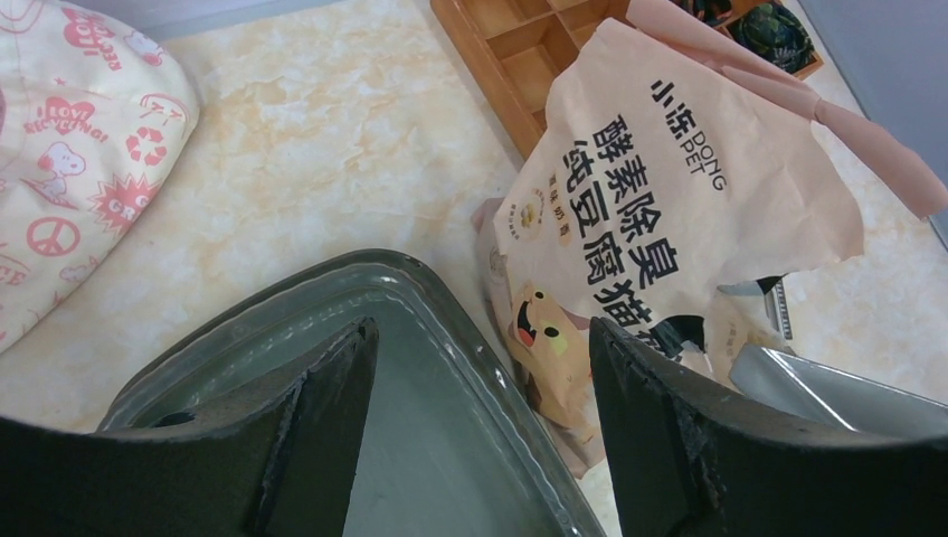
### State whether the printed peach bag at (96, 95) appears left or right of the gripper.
Left, judging by the image.

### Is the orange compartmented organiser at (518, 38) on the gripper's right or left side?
Should be right.

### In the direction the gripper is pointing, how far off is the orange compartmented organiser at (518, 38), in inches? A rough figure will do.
Looks like 16 inches.

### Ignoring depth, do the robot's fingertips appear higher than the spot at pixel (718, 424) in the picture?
Yes.

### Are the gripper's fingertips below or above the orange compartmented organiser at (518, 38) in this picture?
In the picture, the gripper's fingertips are below the orange compartmented organiser at (518, 38).

